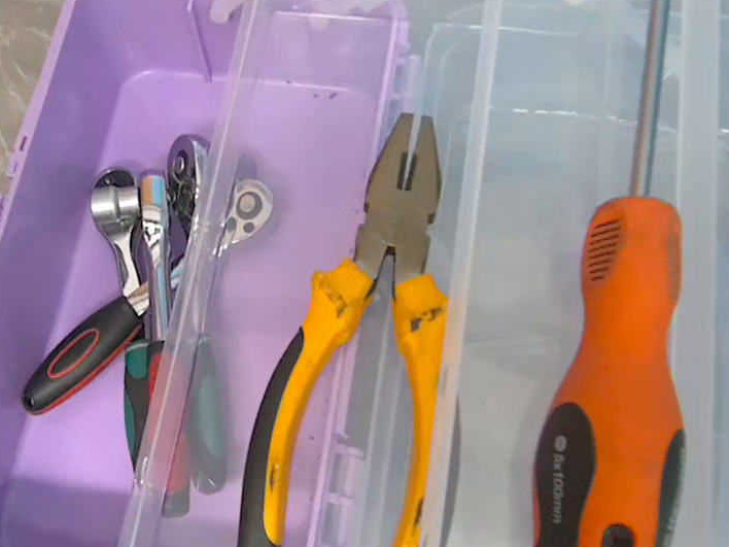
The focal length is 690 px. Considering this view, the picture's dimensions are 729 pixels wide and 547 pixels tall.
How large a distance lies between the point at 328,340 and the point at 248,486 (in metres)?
0.052

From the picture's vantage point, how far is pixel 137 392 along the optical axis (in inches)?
11.78

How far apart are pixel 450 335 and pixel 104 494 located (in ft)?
0.577

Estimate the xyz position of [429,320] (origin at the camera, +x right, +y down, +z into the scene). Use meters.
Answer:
(0.018, 0.014, 0.236)

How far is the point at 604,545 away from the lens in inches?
7.14

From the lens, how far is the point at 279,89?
1.211ft

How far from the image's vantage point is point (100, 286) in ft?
1.084

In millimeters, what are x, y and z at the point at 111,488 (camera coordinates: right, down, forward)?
(-116, 93, 301)

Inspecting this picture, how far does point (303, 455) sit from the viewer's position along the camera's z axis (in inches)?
9.62

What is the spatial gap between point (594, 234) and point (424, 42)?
0.392ft

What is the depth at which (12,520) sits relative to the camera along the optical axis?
0.291m

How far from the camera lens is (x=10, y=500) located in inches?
11.56

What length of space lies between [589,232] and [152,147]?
8.90 inches

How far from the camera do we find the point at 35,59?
0.375 m

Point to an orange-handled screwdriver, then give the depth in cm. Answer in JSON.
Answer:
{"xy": [612, 368], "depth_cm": 19.6}

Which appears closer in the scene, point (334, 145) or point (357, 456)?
point (357, 456)
